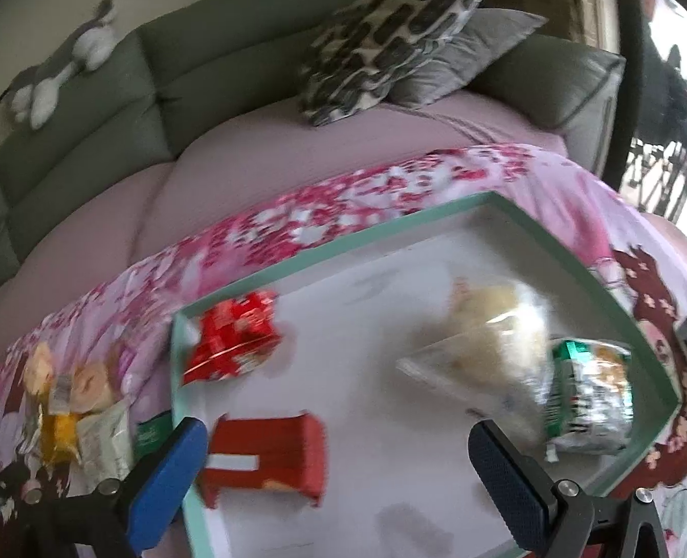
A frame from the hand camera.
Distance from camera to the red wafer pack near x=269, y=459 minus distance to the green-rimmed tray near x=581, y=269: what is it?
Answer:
-1.7 inches
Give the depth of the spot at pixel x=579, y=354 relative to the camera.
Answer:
5.4 inches
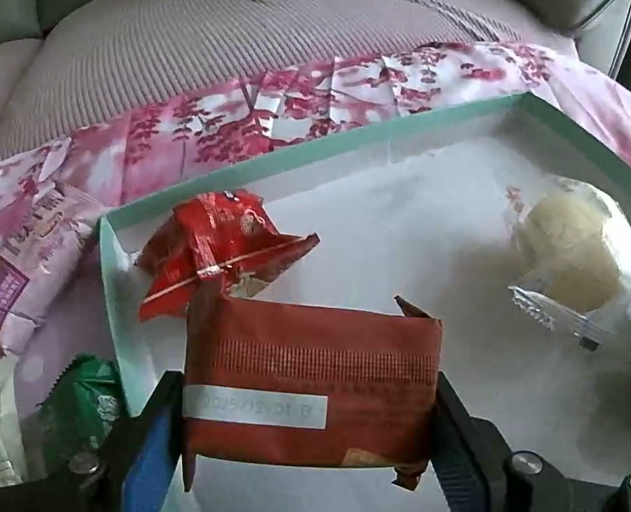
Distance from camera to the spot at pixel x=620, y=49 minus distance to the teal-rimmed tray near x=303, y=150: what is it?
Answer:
13.0 inches
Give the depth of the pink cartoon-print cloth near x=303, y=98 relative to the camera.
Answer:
12.2 inches
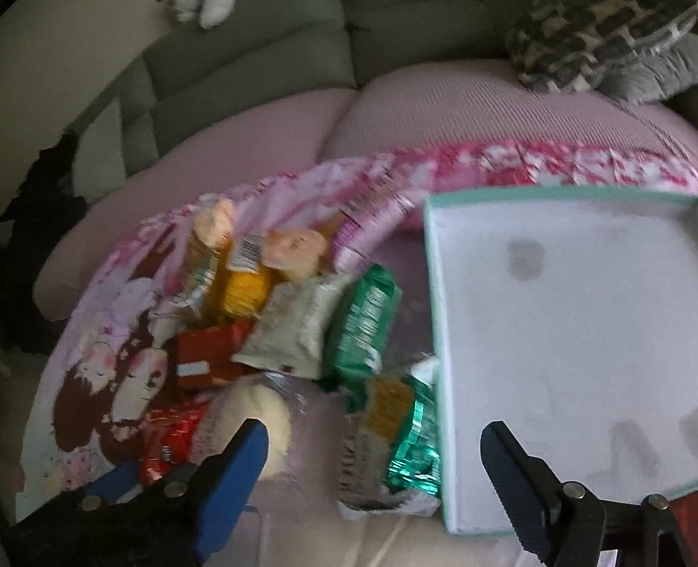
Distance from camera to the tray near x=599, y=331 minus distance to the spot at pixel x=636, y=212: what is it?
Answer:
-1.7 inches
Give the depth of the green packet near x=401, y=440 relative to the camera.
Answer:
4.7 inches
